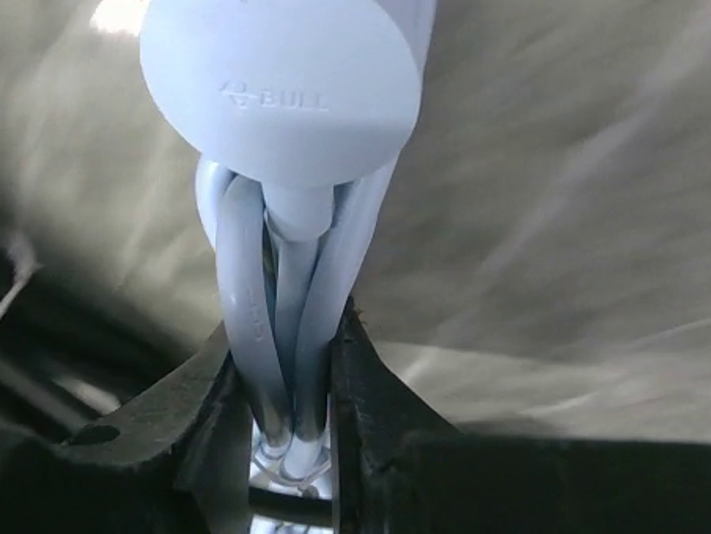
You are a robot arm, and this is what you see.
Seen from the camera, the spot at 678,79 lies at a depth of 10.3 centimeters.
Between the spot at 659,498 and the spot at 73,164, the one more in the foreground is the spot at 659,498.
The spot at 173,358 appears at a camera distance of 17.2 centimeters.
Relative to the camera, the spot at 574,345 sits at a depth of 14.3 centimeters.
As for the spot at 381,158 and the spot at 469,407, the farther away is the spot at 469,407.
